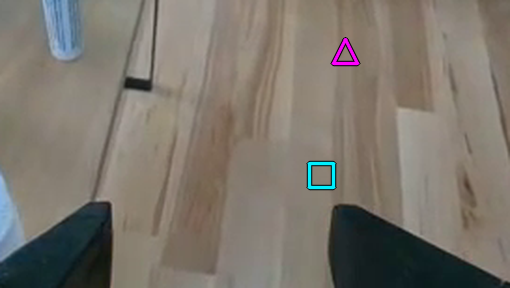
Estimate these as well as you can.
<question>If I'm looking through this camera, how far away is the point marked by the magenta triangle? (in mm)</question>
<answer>About 555 mm.</answer>
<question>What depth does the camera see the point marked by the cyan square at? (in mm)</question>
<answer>About 478 mm.</answer>
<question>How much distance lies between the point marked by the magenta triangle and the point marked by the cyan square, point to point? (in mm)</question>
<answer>About 135 mm.</answer>
